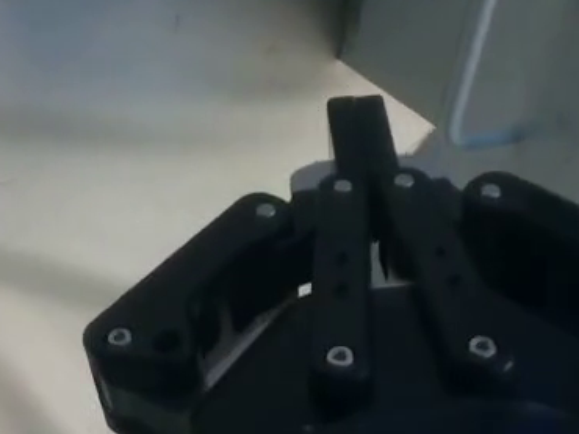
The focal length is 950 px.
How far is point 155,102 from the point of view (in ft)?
1.742

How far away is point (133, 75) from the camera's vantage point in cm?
50.9

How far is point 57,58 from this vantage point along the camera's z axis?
0.469 metres

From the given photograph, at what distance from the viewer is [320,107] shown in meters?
0.628

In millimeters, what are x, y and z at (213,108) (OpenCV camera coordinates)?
(-45, -64, 563)

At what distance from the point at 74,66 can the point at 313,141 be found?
0.207m

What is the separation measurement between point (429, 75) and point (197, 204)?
0.162 meters

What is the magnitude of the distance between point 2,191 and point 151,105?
0.095 m

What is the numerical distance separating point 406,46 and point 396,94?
0.106 ft

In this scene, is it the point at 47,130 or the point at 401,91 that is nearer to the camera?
the point at 47,130

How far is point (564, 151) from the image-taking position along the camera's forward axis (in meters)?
0.301

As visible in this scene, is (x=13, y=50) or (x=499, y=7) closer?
(x=499, y=7)

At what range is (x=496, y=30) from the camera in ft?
0.998

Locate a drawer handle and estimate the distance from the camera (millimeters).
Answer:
(476, 41), 284 millimeters

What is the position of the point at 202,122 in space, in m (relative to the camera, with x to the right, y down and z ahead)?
(-0.051, -0.055, 0.564)

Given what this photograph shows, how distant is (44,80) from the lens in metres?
0.472

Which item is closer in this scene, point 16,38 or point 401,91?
point 16,38

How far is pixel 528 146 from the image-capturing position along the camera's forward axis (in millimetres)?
312
